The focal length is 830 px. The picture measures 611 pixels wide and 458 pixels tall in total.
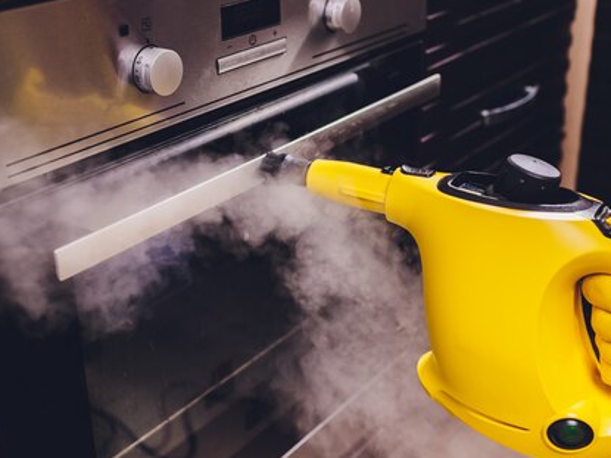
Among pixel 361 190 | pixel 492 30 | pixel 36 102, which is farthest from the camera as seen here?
pixel 492 30

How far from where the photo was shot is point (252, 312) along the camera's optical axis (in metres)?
0.98

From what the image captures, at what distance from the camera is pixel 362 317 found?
115 cm

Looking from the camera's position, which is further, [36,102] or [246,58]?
[246,58]

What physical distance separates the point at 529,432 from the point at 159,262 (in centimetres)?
39

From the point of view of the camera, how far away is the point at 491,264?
717 millimetres

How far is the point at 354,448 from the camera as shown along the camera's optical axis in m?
1.20

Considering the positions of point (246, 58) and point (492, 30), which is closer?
point (246, 58)

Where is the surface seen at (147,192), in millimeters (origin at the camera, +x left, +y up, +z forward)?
(146, 34, 760)

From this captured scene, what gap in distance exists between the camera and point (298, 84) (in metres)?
0.93

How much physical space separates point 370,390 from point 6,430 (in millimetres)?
607

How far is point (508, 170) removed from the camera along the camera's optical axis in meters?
0.71

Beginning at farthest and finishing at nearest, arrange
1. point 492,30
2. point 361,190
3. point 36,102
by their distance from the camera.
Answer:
point 492,30, point 361,190, point 36,102

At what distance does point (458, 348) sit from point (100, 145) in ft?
1.22

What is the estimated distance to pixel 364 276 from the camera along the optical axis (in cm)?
114

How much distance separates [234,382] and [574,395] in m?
0.40

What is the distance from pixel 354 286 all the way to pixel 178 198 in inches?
16.7

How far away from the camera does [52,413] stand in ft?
2.38

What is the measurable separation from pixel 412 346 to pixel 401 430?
6.2 inches

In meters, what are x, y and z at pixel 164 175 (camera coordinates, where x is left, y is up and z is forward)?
(0.13, 0.05, 0.77)

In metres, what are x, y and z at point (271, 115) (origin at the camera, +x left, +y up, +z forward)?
(0.04, 0.12, 0.88)

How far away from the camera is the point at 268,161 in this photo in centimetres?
85

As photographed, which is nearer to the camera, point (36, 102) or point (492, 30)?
point (36, 102)
